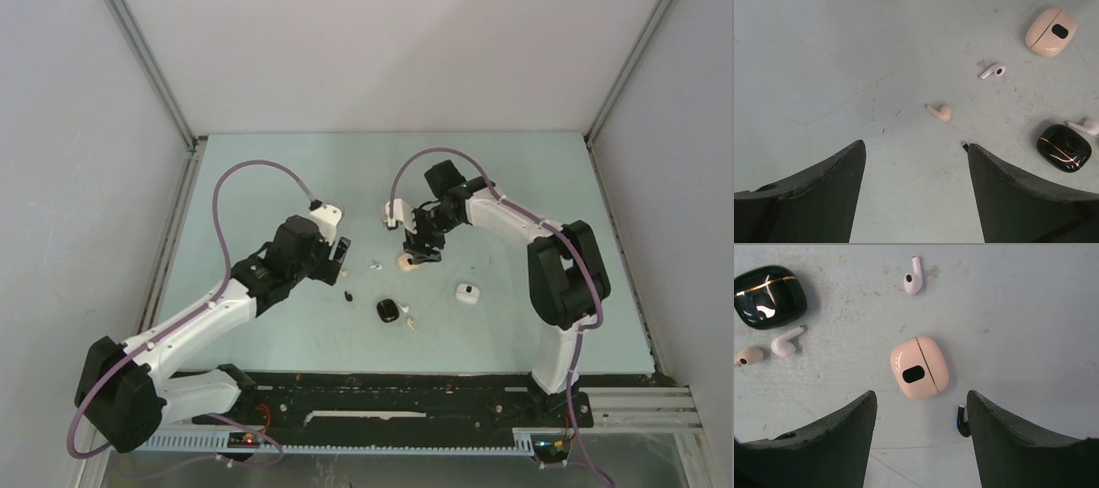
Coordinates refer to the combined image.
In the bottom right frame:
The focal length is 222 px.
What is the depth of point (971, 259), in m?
0.19
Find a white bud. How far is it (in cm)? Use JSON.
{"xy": [912, 277], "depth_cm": 17.7}
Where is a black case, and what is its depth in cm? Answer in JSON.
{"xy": [768, 297], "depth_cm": 16.8}
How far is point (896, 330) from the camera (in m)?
0.20
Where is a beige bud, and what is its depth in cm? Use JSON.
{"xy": [747, 355], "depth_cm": 18.5}
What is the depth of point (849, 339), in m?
0.20
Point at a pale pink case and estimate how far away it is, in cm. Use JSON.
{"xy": [918, 368], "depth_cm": 18.5}
